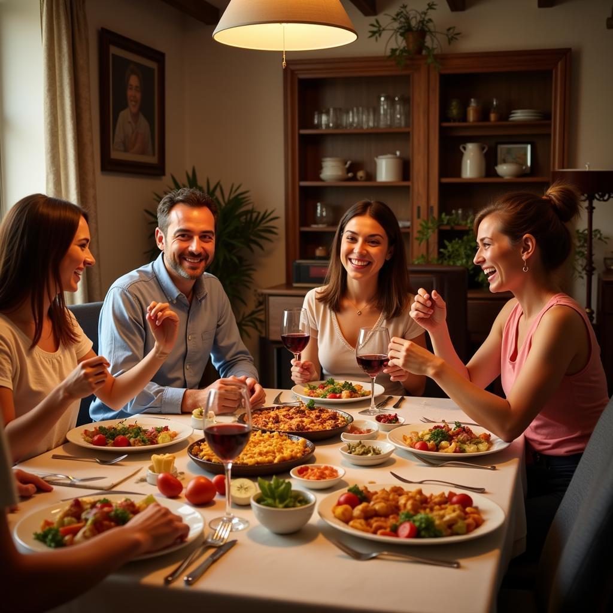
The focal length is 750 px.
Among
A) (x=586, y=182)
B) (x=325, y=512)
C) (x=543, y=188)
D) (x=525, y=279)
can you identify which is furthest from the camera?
(x=543, y=188)

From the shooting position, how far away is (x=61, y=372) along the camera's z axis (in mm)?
1924

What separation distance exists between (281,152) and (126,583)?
15.1 feet

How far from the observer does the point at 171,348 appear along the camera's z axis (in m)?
1.98

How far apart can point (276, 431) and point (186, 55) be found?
445cm

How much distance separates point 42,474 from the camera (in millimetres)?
1537

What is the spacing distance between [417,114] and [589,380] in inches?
135

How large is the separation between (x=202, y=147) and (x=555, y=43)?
8.46ft

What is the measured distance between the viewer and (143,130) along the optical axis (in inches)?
193

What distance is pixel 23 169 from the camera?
399 centimetres

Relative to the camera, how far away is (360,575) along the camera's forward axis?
1.10m

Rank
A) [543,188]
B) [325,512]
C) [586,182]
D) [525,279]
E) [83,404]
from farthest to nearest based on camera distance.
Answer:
1. [543,188]
2. [586,182]
3. [83,404]
4. [525,279]
5. [325,512]

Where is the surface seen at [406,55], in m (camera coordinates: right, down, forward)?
(0.67, -1.67, 4.96)

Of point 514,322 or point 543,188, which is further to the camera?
point 543,188

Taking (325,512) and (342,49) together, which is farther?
(342,49)

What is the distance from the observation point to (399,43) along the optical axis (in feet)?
16.7

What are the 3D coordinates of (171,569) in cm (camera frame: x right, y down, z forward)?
(-20, 40, 112)

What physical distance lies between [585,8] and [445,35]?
898mm

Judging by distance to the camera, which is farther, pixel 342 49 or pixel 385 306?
pixel 342 49

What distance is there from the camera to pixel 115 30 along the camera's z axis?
4.56m

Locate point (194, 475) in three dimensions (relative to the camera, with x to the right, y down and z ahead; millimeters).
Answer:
(-235, 353, 1561)

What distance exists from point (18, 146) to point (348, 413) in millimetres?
2796

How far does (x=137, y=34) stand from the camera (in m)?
4.84
